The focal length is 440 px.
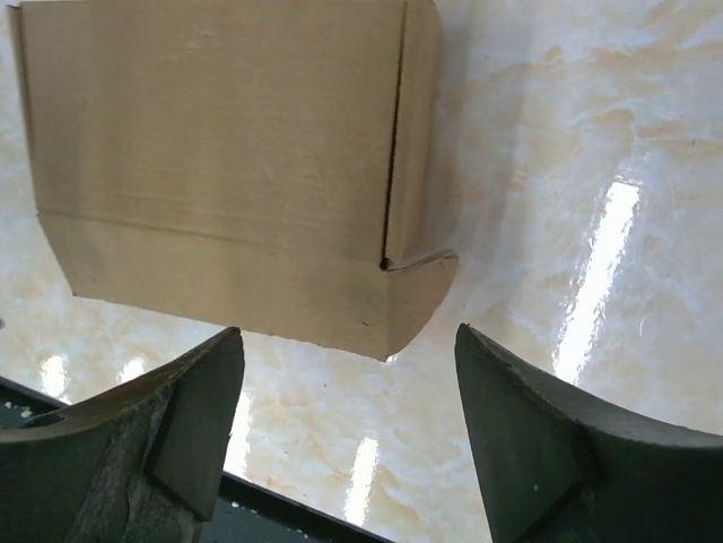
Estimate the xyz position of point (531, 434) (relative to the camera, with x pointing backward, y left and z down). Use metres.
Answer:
(-0.086, -0.033, 0.031)

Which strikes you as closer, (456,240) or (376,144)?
(376,144)

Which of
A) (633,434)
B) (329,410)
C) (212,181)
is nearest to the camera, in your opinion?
(633,434)

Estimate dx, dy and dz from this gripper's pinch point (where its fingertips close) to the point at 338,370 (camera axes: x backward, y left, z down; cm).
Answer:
(-9.5, 0.9, 3.2)

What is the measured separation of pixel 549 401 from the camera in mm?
86

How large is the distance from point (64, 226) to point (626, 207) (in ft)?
0.822

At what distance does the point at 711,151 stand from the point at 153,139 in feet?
0.730

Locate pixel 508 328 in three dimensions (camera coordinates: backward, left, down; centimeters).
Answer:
(-21.0, -7.0, 2.5)

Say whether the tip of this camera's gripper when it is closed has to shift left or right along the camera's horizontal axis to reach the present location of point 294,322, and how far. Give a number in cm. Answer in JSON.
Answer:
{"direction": "left", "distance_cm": 2.4}

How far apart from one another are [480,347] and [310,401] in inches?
6.12

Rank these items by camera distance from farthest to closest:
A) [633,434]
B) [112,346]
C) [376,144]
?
[112,346], [376,144], [633,434]

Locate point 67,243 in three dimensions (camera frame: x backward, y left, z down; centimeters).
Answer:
(-20.7, 13.9, -1.5)

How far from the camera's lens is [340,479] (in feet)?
0.857

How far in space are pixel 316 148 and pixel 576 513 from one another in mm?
134

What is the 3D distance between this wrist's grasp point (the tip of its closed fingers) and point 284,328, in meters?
0.044

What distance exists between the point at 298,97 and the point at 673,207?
0.508 feet

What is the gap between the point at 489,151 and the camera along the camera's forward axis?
19.4 centimetres

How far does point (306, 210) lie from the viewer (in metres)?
0.167

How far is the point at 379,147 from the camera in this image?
0.155 meters

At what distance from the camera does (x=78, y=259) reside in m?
0.206

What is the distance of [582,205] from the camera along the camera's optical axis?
0.188m

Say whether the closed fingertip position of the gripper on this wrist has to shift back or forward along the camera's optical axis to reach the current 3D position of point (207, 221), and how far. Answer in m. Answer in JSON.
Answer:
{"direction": "forward", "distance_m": 0.033}

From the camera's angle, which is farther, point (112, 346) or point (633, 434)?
point (112, 346)

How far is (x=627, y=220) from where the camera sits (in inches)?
7.24

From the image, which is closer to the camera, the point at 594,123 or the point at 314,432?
the point at 594,123

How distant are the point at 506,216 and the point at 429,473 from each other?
14.4 centimetres

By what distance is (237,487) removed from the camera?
29.2 centimetres
